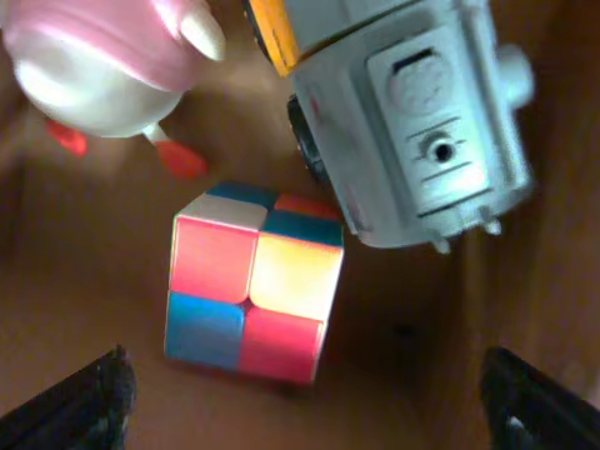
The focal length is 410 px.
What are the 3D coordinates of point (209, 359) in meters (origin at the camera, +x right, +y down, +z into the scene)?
(-0.029, 0.044, 0.132)

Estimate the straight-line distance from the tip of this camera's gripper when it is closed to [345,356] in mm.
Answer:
84

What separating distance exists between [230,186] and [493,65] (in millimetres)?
98

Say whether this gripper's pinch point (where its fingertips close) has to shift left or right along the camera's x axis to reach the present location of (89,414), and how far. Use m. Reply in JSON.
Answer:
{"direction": "left", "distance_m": 0.040}

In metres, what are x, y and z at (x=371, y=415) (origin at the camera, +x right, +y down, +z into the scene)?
(0.026, 0.068, 0.145)

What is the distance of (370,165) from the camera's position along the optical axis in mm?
91

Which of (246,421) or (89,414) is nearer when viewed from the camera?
(89,414)

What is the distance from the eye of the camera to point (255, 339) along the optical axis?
0.128m

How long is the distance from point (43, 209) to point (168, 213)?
5.6 centimetres

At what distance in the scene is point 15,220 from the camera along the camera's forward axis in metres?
0.172

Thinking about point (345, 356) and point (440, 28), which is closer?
point (440, 28)

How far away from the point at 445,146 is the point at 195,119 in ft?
0.343

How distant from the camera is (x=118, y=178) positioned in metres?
0.168

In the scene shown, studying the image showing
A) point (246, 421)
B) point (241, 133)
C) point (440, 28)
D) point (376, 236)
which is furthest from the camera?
point (241, 133)

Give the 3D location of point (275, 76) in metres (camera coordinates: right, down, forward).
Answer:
(-0.009, -0.055, 0.151)

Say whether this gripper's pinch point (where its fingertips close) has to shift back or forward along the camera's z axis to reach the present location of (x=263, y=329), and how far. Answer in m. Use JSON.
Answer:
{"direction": "forward", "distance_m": 0.032}

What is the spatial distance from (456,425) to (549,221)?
0.067 m

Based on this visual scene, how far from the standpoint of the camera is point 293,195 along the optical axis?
0.160 metres

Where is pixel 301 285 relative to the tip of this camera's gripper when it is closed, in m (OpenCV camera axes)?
(0.001, -0.016, 0.027)

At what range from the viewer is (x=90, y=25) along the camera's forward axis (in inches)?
4.25

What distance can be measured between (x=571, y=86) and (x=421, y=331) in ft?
0.347

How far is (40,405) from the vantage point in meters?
0.068

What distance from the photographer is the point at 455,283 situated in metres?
0.155

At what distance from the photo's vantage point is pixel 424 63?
0.079 metres

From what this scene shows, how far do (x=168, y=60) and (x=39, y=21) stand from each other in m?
0.034

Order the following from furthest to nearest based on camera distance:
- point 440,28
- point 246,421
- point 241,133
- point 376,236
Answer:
point 241,133, point 246,421, point 376,236, point 440,28

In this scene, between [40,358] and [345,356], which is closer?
[40,358]
